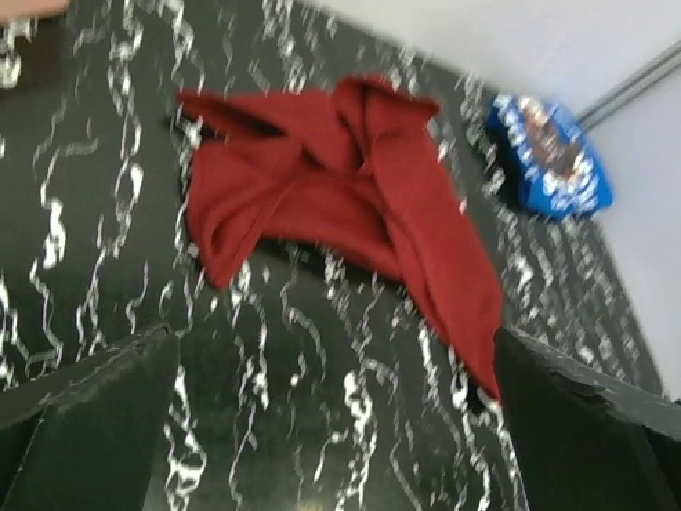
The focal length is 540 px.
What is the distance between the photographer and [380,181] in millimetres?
585

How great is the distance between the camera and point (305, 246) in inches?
20.30

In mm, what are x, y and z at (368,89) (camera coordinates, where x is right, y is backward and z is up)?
(33, -651, 200)

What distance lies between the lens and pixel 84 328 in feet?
1.211

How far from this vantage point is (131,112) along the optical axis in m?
0.473

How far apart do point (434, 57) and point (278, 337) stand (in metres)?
0.568

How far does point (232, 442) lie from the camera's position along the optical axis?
39.0cm

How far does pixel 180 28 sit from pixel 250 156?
0.173 metres

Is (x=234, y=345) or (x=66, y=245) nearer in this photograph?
(x=66, y=245)

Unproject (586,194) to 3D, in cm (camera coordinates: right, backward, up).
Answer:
(39.5, -86.0, 9.9)

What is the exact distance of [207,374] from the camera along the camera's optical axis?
0.402 meters

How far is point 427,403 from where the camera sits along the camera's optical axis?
0.510 meters

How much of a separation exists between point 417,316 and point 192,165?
26.7 centimetres

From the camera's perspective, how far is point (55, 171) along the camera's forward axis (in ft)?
1.341

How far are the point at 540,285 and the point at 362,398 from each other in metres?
0.358

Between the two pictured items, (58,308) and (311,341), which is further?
(311,341)

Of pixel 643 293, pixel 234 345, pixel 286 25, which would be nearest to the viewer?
pixel 234 345

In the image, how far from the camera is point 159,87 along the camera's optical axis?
1.647 feet

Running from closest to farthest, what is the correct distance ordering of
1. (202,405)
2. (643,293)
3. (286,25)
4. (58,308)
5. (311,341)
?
1. (58,308)
2. (202,405)
3. (311,341)
4. (286,25)
5. (643,293)

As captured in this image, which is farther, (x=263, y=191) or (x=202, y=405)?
(x=263, y=191)

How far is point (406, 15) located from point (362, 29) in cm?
6.5

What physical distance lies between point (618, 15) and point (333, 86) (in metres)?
0.472

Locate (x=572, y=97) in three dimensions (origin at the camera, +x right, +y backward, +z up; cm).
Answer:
(41.6, -96.1, 28.3)
